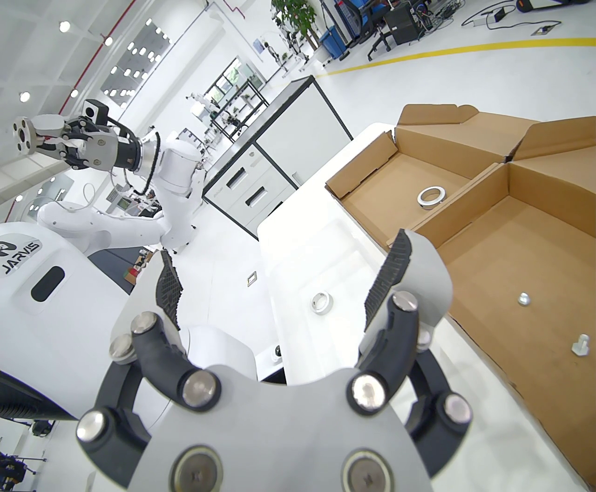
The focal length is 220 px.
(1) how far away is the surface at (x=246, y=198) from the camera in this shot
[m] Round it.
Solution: 1.13 m
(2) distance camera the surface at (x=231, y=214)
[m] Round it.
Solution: 1.16 m
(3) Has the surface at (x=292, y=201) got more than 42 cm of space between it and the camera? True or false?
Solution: True
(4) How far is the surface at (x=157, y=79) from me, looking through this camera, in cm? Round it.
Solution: 485 cm
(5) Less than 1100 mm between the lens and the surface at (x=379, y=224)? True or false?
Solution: True
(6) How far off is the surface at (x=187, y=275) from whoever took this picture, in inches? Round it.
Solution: 137 in
